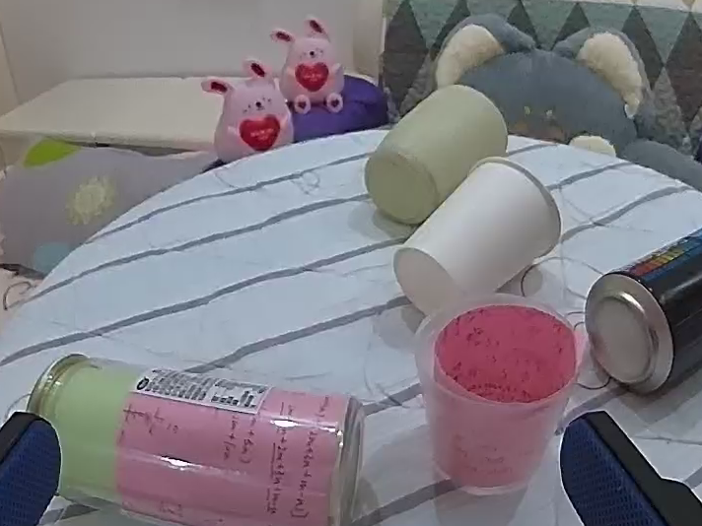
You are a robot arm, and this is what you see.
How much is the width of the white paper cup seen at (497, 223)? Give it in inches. 2.3 in
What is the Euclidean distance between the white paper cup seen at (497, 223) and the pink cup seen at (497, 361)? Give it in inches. 4.3 in
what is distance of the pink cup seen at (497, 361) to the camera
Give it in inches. 9.6 in
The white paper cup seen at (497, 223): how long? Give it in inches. 4.1 in
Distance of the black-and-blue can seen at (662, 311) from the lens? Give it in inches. 9.7 in
